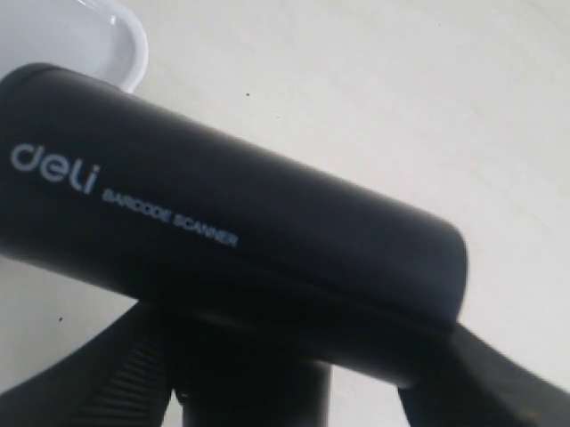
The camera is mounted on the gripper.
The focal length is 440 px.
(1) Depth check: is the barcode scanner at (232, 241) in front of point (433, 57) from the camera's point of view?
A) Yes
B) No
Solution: A
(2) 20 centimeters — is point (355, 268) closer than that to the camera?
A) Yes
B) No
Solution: A
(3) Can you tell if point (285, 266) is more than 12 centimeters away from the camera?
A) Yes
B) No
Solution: B
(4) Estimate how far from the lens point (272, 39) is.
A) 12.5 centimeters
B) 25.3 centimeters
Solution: B
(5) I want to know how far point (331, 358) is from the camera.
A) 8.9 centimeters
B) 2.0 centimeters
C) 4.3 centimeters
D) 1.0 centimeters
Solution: A
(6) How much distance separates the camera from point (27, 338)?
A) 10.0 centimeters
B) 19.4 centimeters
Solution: B
